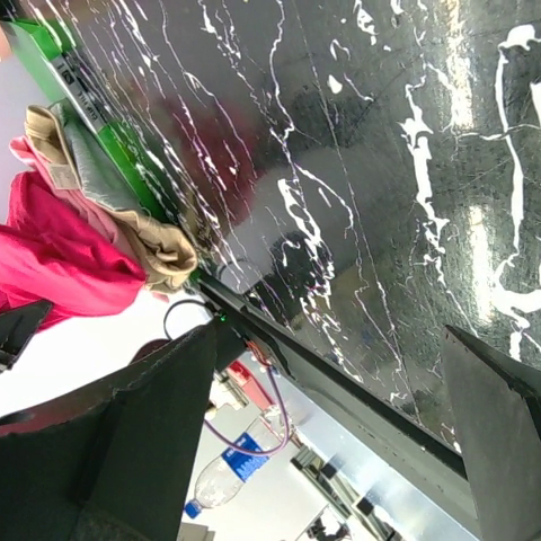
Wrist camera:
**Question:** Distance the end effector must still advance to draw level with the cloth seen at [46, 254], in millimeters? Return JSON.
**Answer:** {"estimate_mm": 236}

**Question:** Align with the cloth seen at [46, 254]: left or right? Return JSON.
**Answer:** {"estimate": "left"}

